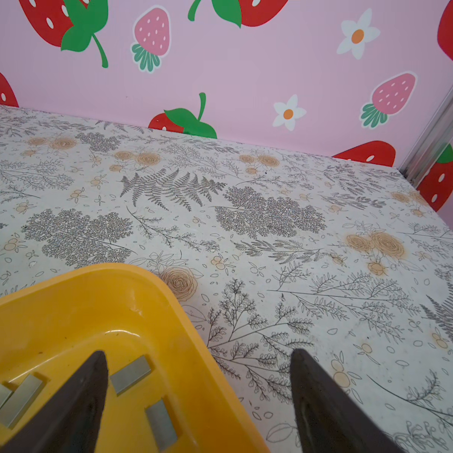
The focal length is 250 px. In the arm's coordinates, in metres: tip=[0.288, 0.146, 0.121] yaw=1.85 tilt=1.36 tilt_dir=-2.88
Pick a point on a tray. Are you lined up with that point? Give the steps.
Tray: pixel (116, 270)
Going straight down, the gripper lands at: (181, 445)
Gap right in the image ≈ -0.053 m
Gap up in the image ≈ 0.079 m
Image right, in the arm's axes = (cos(yaw), sin(yaw)) = (cos(1.85), sin(1.85)) = (-0.276, 0.961)
Image up, in the arm's axes = (-sin(yaw), cos(yaw)) = (-0.961, -0.276)
Move = gap right × image right + gap up × image up = -0.053 × (-0.276, 0.961) + 0.079 × (-0.961, -0.276) = (-0.061, -0.073) m
New position = tip + move = (0.288, 0.146) + (-0.061, -0.073) = (0.227, 0.073) m
Length of the move = √((-0.061)² + (-0.073)²) = 0.095 m
Lined up (within 0.02 m)? 0.095 ≥ 0.02, so no
